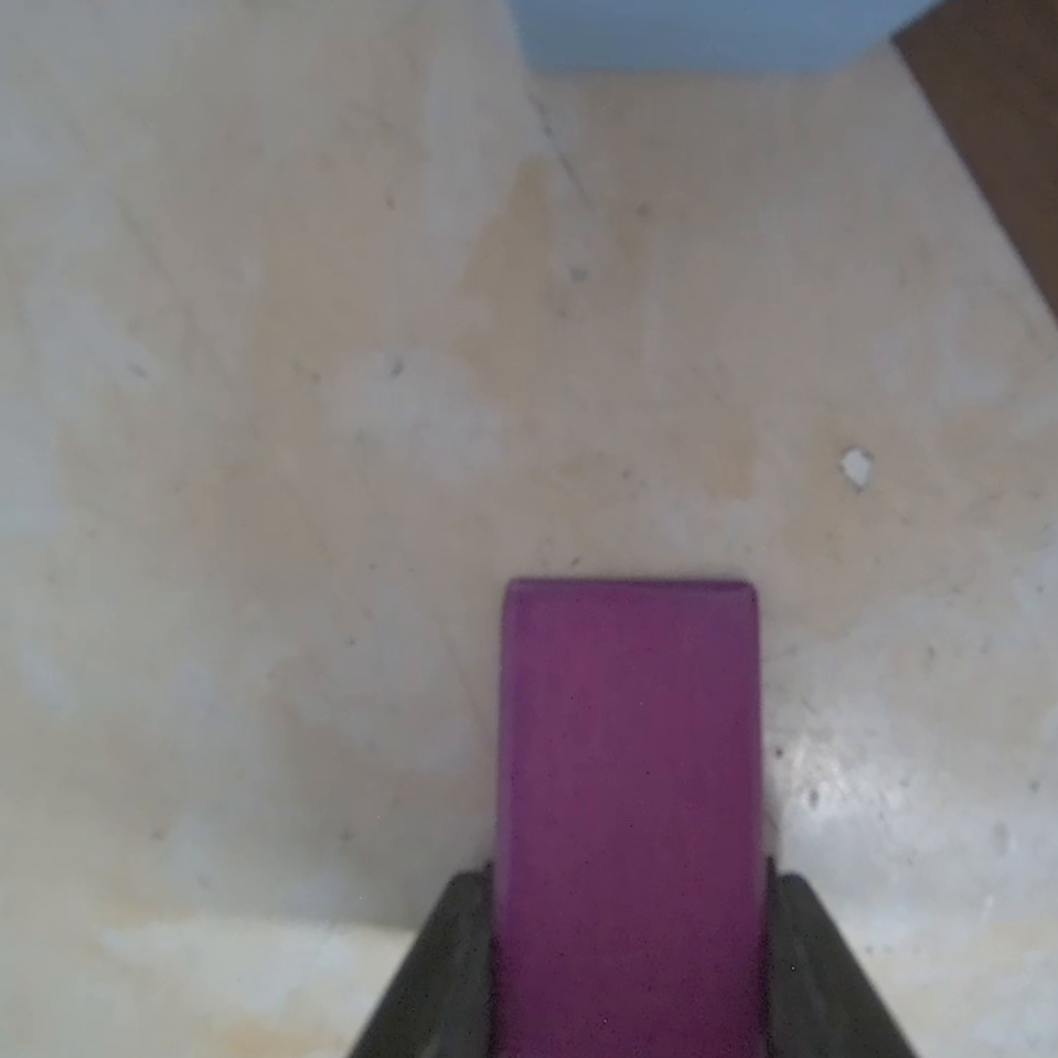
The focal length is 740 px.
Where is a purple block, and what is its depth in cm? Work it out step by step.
Pixel: (628, 869)
Endpoints: (498, 839), (761, 839)
Apparent size = 761 - 498 = 263 px
Physical size ≈ 2.8 cm
Distance = focal length · physical size / apparent size = 740 · 2.8 / 263 = 7.9 cm
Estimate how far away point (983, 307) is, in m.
0.077
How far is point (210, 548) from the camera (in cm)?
8.0
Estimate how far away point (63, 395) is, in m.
0.076
